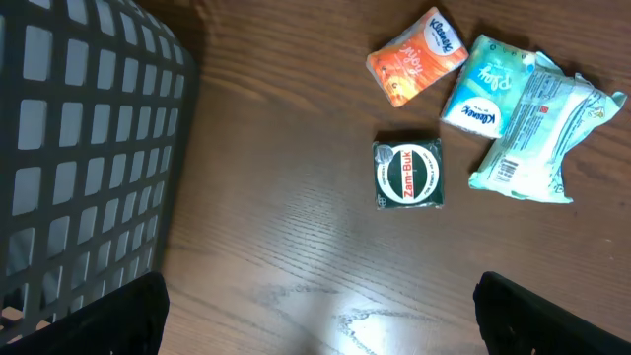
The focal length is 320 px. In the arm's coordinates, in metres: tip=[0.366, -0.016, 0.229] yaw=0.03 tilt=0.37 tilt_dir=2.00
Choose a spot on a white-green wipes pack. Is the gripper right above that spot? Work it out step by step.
White-green wipes pack: pixel (564, 107)
Going straight down, the gripper lands at: (352, 183)
Offset right in the image ≈ 0.169 m
Offset up in the image ≈ 0.071 m
Image right, in the arm's axes = (cos(yaw), sin(yaw)) = (cos(0.03), sin(0.03)) = (1.000, 0.030)
Image up, in the arm's axes = (-sin(yaw), cos(yaw)) = (-0.030, 1.000)
Move = offset right · image right + offset up · image up = 0.169 · (1.000, 0.030) + 0.071 · (-0.030, 1.000) = (0.167, 0.076) m
New position = tip + move = (0.366, -0.016) + (0.167, 0.076) = (0.533, 0.060) m
Distance to move = √(0.167² + 0.076²) = 0.183 m
Lined up (within 0.02 m)? 0.183 ≥ 0.02, so no
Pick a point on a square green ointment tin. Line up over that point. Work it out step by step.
Square green ointment tin: pixel (408, 162)
Going straight down, the gripper lands at: (352, 183)
Offset right in the image ≈ 0.052 m
Offset up in the image ≈ 0.024 m
Image right, in the arm's axes = (cos(yaw), sin(yaw)) = (cos(0.03), sin(0.03)) = (1.000, 0.030)
Image up, in the arm's axes = (-sin(yaw), cos(yaw)) = (-0.030, 1.000)
Move = offset right · image right + offset up · image up = 0.052 · (1.000, 0.030) + 0.024 · (-0.030, 1.000) = (0.051, 0.026) m
New position = tip + move = (0.366, -0.016) + (0.051, 0.026) = (0.417, 0.010) m
Distance to move = √(0.051² + 0.026²) = 0.057 m
Lined up already (within 0.02 m)? 0.057 ≥ 0.02, so no
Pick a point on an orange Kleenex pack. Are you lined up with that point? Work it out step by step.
Orange Kleenex pack: pixel (426, 52)
Going straight down, the gripper lands at: (352, 183)
Offset right in the image ≈ 0.062 m
Offset up in the image ≈ 0.117 m
Image right, in the arm's axes = (cos(yaw), sin(yaw)) = (cos(0.03), sin(0.03)) = (1.000, 0.030)
Image up, in the arm's axes = (-sin(yaw), cos(yaw)) = (-0.030, 1.000)
Move = offset right · image right + offset up · image up = 0.062 · (1.000, 0.030) + 0.117 · (-0.030, 1.000) = (0.058, 0.119) m
New position = tip + move = (0.366, -0.016) + (0.058, 0.119) = (0.424, 0.103) m
Distance to move = √(0.058² + 0.119²) = 0.132 m
Lined up (within 0.02 m)? 0.132 ≥ 0.02, so no
